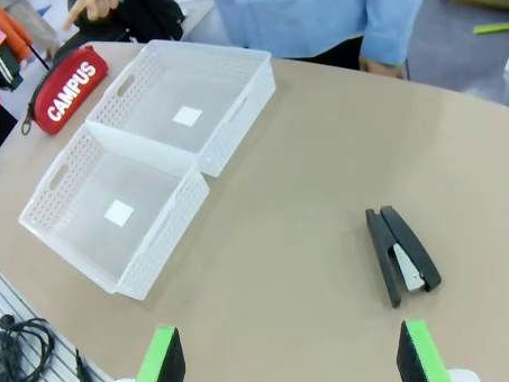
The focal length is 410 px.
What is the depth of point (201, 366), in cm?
48.3
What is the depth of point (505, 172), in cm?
48.9
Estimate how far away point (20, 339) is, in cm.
74.3
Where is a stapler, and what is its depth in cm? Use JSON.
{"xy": [402, 255], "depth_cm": 45.8}
